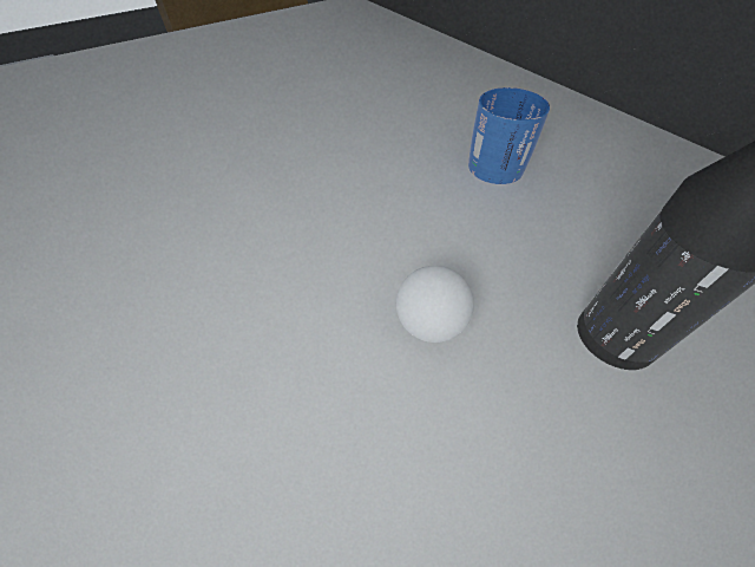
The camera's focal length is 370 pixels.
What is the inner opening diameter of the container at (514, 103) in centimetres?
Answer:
7.8 cm
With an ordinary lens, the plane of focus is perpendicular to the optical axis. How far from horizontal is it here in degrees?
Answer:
38 degrees
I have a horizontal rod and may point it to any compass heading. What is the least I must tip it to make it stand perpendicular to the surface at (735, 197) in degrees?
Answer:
26 degrees
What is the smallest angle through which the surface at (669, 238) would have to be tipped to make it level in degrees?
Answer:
89 degrees
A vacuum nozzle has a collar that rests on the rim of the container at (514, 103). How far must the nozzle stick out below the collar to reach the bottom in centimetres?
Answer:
8.4 cm
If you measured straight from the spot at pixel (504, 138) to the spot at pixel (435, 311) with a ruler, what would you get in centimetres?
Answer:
25.7 cm
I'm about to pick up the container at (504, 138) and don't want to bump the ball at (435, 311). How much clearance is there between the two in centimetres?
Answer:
20.1 cm
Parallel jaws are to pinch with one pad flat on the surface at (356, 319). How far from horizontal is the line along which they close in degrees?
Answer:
90 degrees
